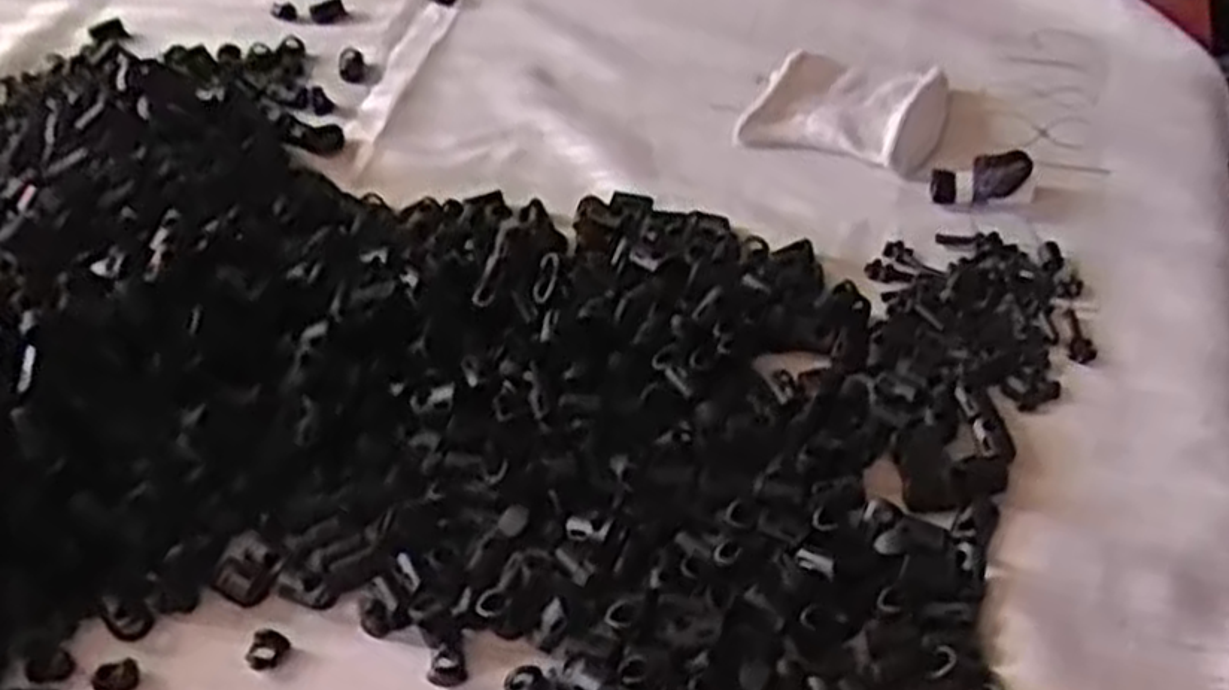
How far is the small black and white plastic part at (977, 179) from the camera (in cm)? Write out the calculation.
Endpoints: (928, 192), (1033, 168)
True size: about 4.8 cm
Size in the image = sqrt((1033 - 928)^2 + (192 - 168)^2) = 108 px
Focal length: about 1140 px
Distance = focal length * true size / size in the image = 1140 * 4.8 / 108 = 50.7 cm
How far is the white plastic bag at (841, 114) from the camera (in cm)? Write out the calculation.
Endpoints: (759, 92), (945, 127)
True size: about 9.1 cm
Size in the image = sqrt((945 - 759)^2 + (127 - 92)^2) = 189 px
Distance = focal length * true size / size in the image = 1140 * 9.1 / 189 = 54.9 cm
